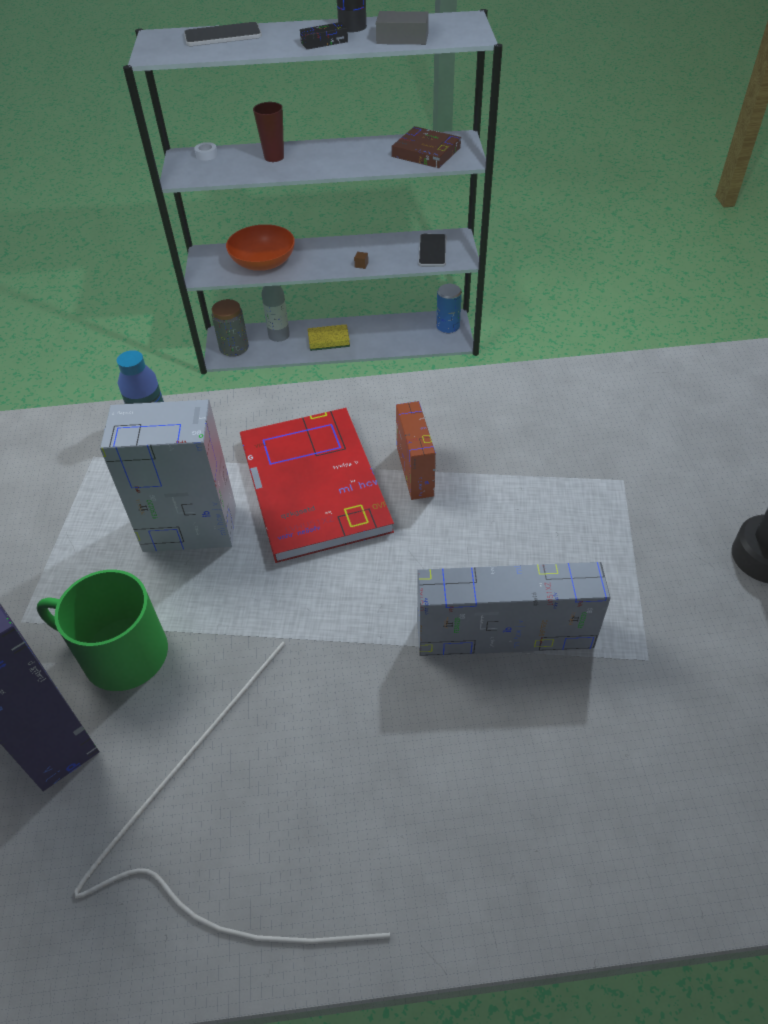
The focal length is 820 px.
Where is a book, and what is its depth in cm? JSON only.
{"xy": [314, 485], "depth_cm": 93.3}
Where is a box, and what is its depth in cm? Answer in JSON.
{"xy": [170, 474], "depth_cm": 80.7}
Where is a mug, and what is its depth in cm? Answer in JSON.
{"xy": [104, 619], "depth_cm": 82.5}
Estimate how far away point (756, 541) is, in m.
0.842
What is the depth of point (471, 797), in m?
0.713
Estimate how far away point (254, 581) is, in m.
0.869
